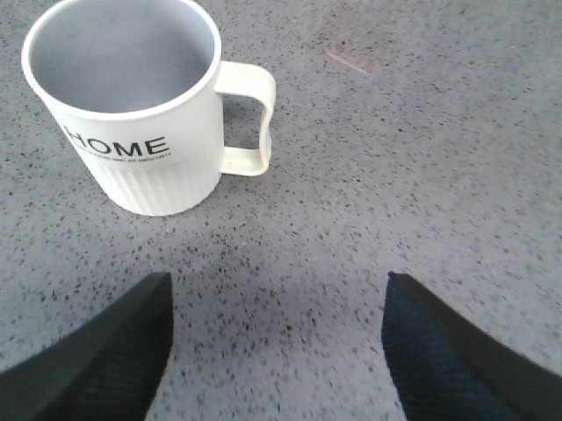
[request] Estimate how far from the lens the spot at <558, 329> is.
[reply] 240 mm
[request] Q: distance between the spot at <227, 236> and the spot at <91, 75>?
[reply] 114 mm
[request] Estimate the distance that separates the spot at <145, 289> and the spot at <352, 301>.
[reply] 158 mm
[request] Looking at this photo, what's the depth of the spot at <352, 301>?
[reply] 240 mm
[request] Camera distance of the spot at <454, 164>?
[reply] 288 mm
